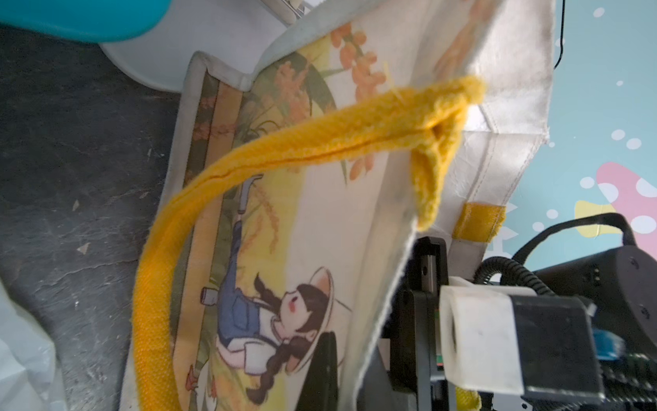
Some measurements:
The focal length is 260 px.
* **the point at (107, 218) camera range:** 17.4 cm
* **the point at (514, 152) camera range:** 18.7 cm
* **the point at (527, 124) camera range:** 16.9 cm
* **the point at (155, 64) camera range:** 18.6 cm
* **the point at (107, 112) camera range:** 17.3 cm
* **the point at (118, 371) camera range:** 17.9 cm
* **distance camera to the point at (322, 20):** 12.2 cm
